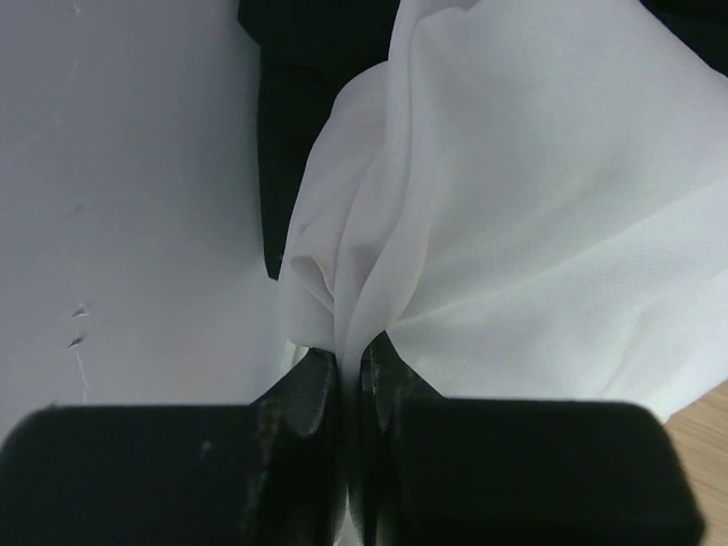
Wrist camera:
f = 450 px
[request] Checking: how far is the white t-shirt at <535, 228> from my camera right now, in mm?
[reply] 153 millimeters
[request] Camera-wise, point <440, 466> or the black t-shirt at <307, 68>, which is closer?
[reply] point <440, 466>
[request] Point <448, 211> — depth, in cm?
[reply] 14.7 centimeters
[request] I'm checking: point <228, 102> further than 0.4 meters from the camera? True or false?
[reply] false
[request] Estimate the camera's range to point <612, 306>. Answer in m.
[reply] 0.168 meters
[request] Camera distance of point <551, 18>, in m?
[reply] 0.131 meters
